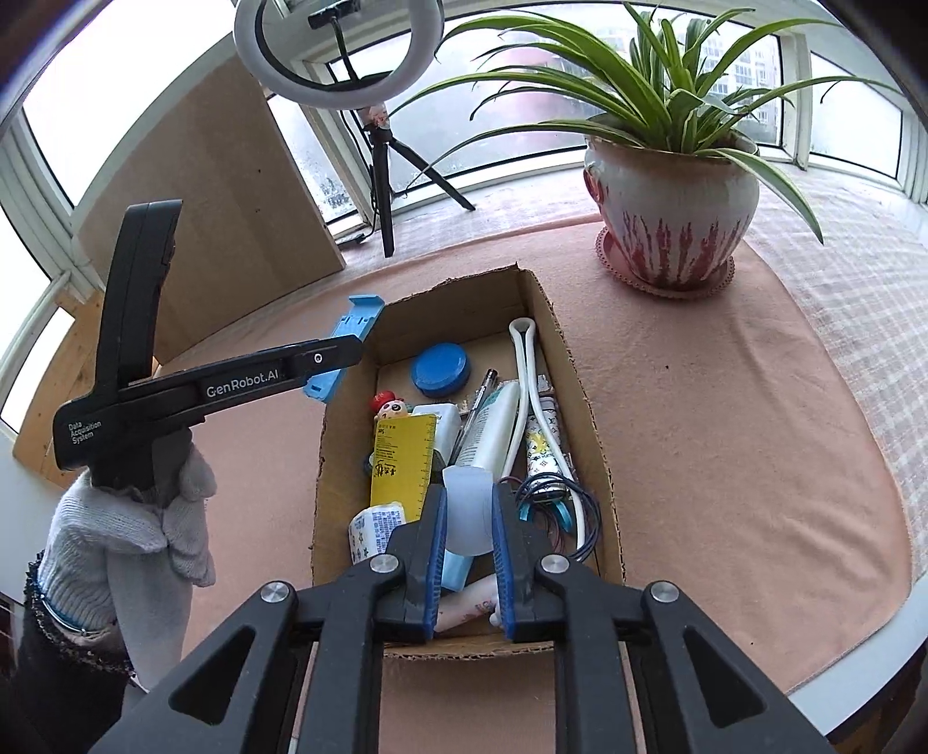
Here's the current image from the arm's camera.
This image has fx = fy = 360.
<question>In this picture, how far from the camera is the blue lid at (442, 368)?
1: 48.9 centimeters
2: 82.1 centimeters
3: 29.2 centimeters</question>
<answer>3: 29.2 centimeters</answer>
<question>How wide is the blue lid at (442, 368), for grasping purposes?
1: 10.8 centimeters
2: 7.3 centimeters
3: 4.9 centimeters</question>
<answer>3: 4.9 centimeters</answer>
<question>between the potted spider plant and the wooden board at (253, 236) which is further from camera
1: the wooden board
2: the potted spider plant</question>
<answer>1: the wooden board</answer>
